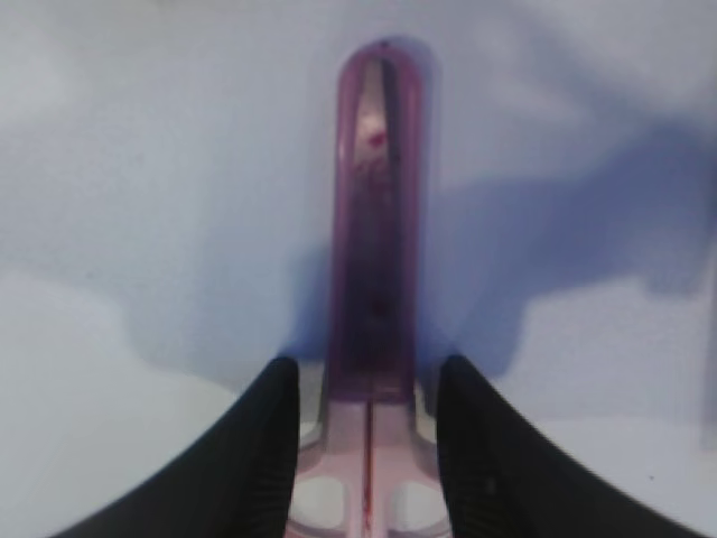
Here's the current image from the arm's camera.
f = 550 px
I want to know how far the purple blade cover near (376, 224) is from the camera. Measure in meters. I'd say 0.103 m.
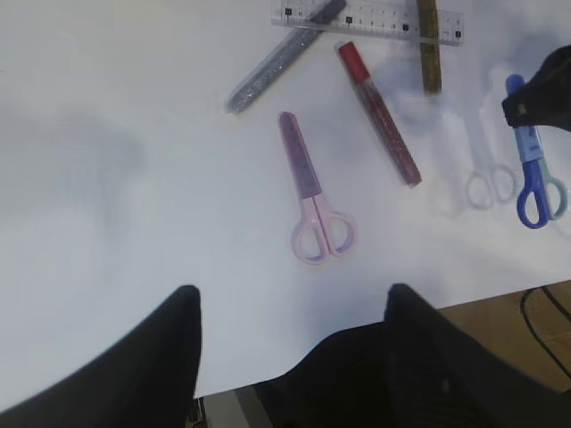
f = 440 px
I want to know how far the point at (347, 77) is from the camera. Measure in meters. I'd say 0.361 m.
